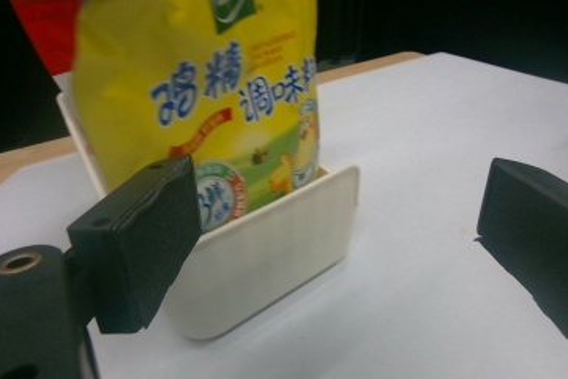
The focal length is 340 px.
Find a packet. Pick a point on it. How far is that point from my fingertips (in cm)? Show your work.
Where the fingertips would meet: pixel (332, 174), depth ≈ 10.8 cm
Packet: pixel (194, 68), depth ≈ 14.5 cm
Forward = object depth - fingertip depth = 14.5 - 10.8 = 3.7 cm
Right of the fingertips ≈ -5.7 cm
Down from the fingertips ≈ -4.7 cm
Distance = √(forward² + right² + down²) = √(3.7² + (-5.7)² + (-4.7)²) = 8.3 cm
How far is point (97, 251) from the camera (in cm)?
6.4
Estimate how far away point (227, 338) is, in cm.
20.4
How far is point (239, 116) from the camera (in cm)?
16.7
